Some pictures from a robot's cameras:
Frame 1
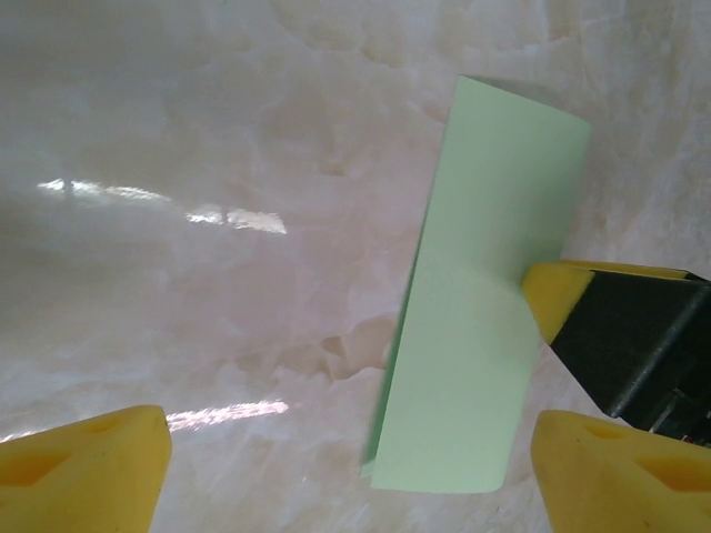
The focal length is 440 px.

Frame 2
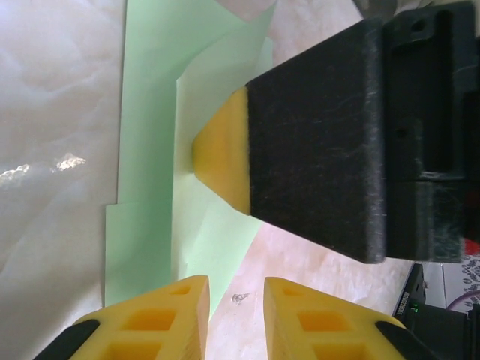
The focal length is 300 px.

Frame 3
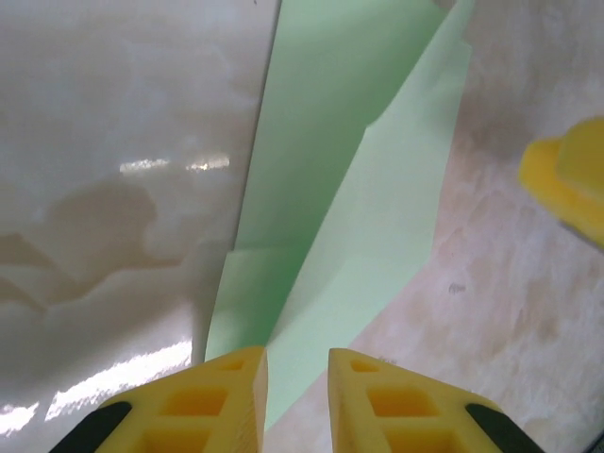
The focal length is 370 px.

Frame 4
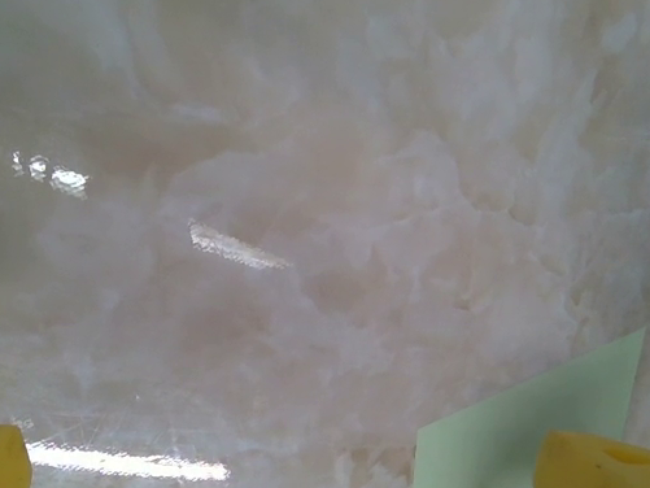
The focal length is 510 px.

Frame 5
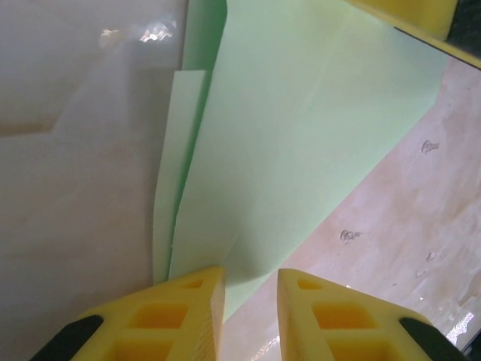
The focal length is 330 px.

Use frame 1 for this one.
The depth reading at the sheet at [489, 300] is 24.0 centimeters.
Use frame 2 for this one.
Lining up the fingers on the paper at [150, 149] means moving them 3.4 centimeters left and 3.3 centimeters up.
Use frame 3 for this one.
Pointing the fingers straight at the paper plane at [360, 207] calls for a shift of 2.3 centimeters right and 1.8 centimeters up.
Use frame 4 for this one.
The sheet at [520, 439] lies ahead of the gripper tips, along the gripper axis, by 13.5 centimeters.
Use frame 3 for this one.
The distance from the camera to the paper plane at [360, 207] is 14.1 centimeters.
